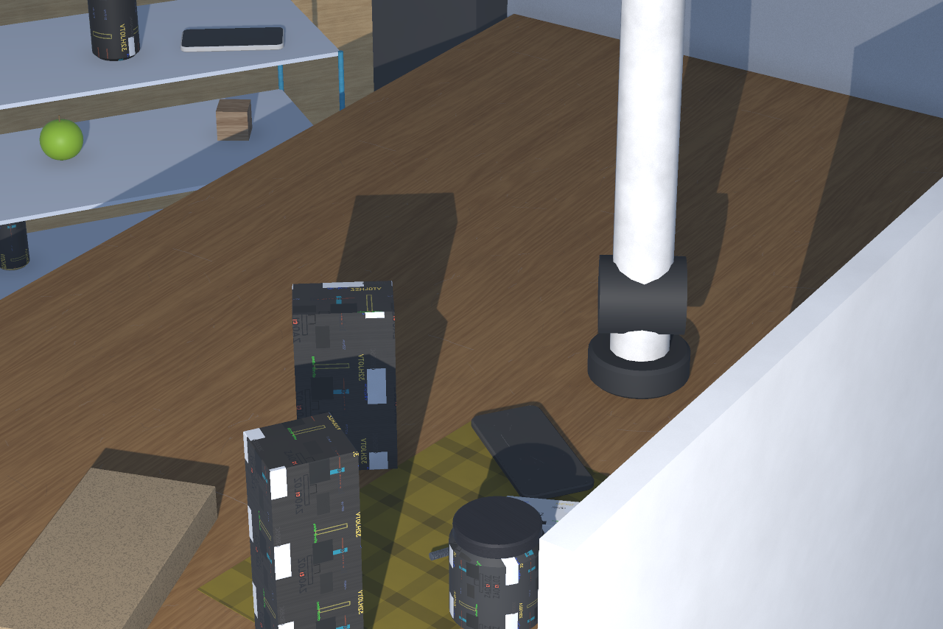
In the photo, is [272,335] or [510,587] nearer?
[510,587]

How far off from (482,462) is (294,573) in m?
0.394

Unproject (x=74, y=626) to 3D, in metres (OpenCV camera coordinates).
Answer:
(-0.345, 0.271, 1.858)

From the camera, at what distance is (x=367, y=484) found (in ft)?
6.955

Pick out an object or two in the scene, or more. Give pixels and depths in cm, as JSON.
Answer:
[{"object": "box", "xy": [348, 363], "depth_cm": 207.9}]

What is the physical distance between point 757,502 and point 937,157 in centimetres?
161.6

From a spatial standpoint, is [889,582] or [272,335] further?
[272,335]

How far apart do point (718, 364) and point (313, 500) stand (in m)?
0.687

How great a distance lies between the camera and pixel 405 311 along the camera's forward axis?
2426 mm

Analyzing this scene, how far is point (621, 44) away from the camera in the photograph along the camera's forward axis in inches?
84.12

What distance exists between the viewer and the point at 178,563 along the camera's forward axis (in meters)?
1.976

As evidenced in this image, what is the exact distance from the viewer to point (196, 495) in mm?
2034

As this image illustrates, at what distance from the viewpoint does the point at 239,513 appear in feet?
6.809

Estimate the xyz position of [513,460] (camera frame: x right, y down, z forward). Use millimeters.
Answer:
(42, 146, 2141)

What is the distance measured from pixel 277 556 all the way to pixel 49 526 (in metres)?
0.309

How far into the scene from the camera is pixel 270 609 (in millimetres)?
1830

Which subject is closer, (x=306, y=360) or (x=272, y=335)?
(x=306, y=360)

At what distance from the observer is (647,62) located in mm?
2121
